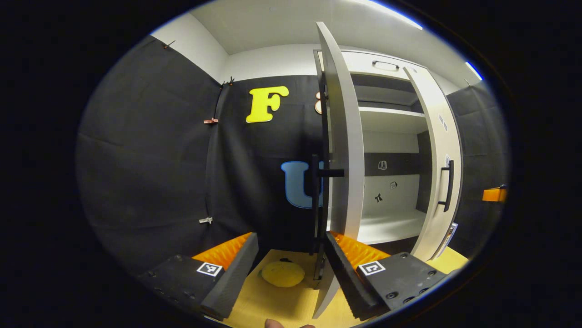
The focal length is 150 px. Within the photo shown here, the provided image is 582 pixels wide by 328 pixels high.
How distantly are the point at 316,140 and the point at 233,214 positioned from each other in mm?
756

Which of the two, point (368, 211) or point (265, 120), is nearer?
point (368, 211)

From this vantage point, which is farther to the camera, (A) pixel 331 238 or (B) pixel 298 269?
(B) pixel 298 269

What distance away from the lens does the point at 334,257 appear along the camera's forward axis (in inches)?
3.76

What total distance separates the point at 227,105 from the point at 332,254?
3.646 feet

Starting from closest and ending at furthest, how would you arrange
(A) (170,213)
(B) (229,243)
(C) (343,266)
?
(C) (343,266) < (B) (229,243) < (A) (170,213)

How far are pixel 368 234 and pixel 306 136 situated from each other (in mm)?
693

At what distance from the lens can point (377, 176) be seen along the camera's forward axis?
0.592m

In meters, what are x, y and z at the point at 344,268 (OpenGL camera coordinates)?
(0.036, -0.078, -0.069)

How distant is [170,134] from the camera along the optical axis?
53.0 cm

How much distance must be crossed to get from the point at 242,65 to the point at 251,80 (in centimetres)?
34.2

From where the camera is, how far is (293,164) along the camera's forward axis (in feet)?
2.879

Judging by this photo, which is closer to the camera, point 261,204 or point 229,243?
point 229,243

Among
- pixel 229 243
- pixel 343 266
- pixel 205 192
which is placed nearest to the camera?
pixel 343 266

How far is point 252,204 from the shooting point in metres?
0.870

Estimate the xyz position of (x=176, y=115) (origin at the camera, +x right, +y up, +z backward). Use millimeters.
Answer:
(-602, 304, -550)

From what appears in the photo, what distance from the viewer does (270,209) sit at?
869 millimetres

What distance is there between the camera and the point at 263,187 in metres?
0.876

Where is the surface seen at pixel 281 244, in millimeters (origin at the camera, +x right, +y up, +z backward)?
(-59, -604, -854)

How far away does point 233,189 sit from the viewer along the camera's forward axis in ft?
2.841

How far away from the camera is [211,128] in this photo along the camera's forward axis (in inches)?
33.39

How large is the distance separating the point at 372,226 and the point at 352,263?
52.5 centimetres

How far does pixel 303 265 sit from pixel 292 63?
1640 millimetres
